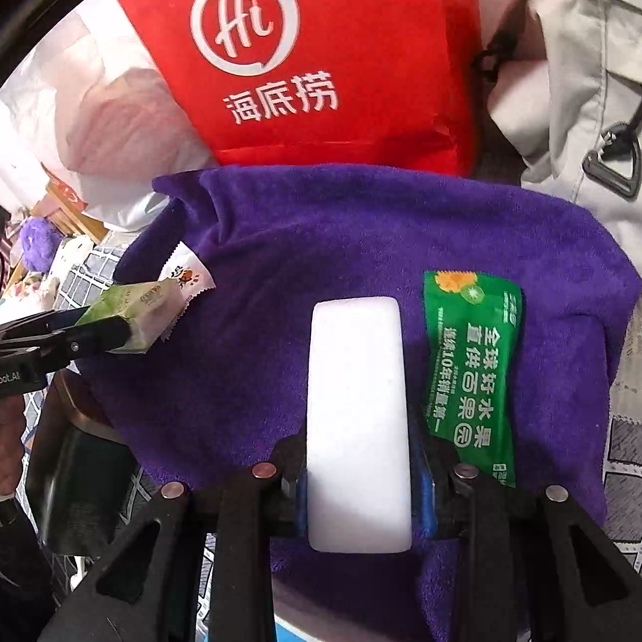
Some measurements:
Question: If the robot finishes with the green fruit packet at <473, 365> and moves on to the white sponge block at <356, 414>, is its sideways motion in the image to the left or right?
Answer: left

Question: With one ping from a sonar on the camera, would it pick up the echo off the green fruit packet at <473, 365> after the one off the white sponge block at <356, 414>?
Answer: yes

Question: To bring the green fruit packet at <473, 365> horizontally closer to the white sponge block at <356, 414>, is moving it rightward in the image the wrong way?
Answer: yes

